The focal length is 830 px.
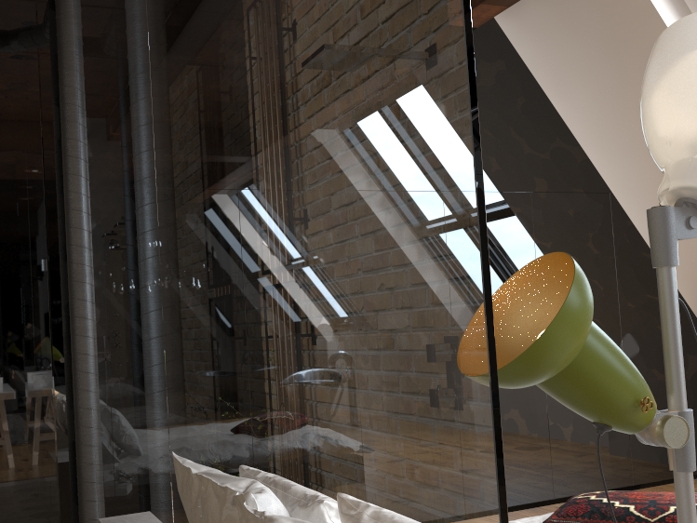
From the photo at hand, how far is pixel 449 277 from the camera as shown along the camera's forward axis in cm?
83

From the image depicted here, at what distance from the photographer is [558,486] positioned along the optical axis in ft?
17.4

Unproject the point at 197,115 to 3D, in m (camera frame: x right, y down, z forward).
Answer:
(-0.31, -0.30, 1.69)

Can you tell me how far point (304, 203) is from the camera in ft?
3.85

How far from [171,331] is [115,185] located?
2.75 feet

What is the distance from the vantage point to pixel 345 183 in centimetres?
105

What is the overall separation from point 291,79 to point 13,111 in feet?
11.1

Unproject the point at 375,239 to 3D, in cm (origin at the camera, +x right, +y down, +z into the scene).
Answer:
(3, -3, 98)

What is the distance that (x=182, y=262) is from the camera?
1.84 m

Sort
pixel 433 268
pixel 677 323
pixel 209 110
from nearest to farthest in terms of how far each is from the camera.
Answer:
pixel 433 268 → pixel 677 323 → pixel 209 110

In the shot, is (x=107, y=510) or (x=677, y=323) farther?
(x=107, y=510)

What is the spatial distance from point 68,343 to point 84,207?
3.53ft

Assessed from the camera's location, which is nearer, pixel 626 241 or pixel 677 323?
pixel 677 323

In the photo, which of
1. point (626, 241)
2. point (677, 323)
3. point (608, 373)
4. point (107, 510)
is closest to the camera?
point (608, 373)

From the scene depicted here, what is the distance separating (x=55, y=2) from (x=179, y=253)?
2.78 meters

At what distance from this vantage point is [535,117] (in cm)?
551

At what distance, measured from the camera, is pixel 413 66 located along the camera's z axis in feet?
2.91

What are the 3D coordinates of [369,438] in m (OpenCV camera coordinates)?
(0.03, 0.22, 1.00)

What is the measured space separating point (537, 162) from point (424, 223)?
15.7 ft

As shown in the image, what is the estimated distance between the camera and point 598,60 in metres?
5.06

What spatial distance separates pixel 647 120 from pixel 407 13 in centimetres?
42

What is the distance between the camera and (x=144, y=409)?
90.6 inches

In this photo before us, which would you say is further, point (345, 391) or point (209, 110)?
point (209, 110)
